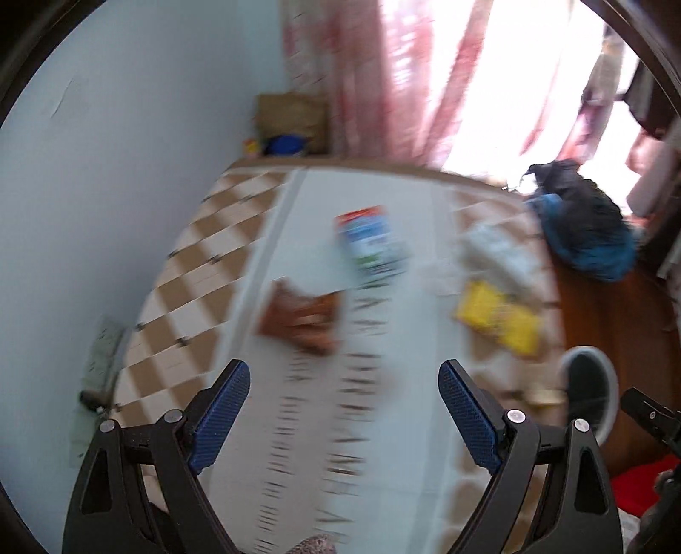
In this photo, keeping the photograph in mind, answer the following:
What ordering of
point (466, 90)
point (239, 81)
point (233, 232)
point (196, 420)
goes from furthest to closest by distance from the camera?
1. point (239, 81)
2. point (466, 90)
3. point (233, 232)
4. point (196, 420)

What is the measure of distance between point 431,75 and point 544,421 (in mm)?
898

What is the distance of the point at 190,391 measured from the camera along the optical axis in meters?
0.234

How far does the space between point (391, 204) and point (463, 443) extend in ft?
1.027

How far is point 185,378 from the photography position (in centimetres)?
24.0

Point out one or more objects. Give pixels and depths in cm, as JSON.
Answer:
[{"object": "brown wrapper", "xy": [300, 318], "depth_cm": 25.1}, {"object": "cardboard box", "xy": [292, 115], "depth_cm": 86.2}, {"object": "yellow box", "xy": [496, 318], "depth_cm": 25.1}]

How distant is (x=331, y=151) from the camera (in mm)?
994

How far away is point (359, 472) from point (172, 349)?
0.245 meters

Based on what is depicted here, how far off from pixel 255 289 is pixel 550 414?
379 mm

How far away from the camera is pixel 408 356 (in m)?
0.250

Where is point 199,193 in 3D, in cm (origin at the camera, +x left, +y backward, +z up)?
(47.3, -73.7, 31.7)

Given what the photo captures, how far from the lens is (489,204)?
0.355 metres

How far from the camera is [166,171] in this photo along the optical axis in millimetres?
563

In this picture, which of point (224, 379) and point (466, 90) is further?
point (466, 90)

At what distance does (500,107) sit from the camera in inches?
23.70

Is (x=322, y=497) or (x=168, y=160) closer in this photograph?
(x=322, y=497)

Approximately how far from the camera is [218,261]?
0.317 metres

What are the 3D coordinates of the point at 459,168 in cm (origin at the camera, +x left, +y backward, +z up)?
(-47.2, -89.0, 48.3)
